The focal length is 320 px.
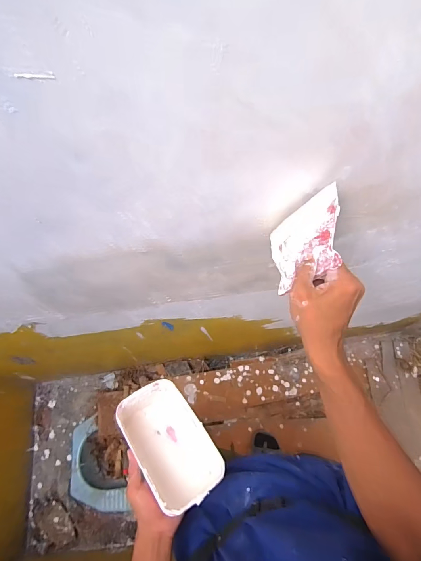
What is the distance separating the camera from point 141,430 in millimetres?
564

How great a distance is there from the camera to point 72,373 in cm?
139.6

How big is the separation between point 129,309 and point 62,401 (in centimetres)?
92.2

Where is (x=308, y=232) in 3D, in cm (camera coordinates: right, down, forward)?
(12.2, -6.0, 39.3)

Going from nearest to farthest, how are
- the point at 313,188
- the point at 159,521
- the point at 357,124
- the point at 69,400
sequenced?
the point at 357,124
the point at 313,188
the point at 159,521
the point at 69,400

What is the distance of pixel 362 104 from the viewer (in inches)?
11.88

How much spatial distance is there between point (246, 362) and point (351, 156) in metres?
1.15

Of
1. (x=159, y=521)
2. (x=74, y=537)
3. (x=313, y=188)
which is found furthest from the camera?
(x=74, y=537)

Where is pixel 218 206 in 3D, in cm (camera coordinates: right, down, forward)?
(1.0, -9.7, 41.3)

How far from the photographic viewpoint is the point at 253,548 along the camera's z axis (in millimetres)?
387

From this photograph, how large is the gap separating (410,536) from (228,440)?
105.8 cm

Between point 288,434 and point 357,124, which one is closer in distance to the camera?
point 357,124

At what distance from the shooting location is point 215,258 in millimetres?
555

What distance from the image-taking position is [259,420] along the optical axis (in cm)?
130.5

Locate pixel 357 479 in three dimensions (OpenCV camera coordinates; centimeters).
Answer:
(15.7, 21.2, 33.6)

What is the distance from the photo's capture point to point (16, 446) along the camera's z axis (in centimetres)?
122.7

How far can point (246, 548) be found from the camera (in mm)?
395

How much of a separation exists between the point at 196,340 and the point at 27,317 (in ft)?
2.04

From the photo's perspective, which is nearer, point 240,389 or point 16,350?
point 16,350

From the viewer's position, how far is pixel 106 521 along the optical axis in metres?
1.18

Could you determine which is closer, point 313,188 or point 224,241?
point 313,188

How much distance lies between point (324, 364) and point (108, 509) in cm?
127.0
